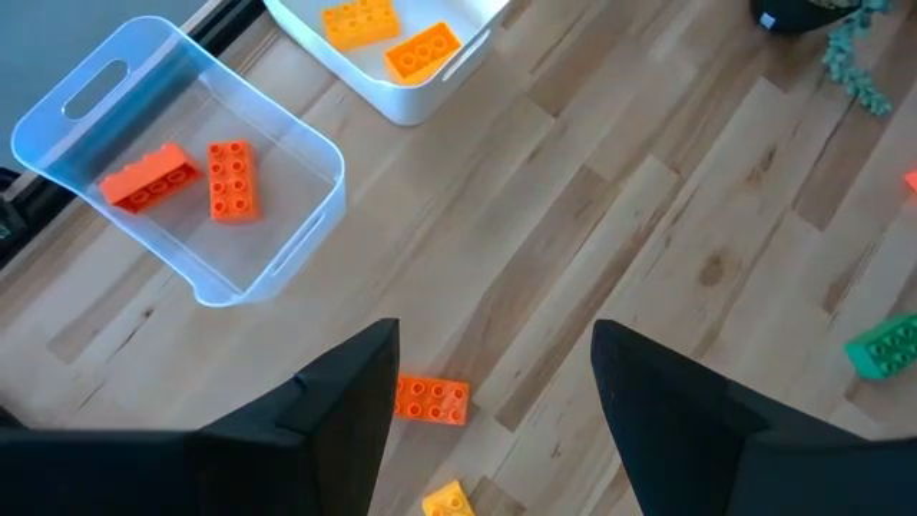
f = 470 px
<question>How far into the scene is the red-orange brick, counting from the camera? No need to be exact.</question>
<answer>Roughly 35 cm.</answer>
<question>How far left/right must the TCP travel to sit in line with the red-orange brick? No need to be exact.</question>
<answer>3 cm to the left.</answer>
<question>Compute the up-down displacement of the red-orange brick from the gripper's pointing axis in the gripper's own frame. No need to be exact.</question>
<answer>16 cm down.</answer>
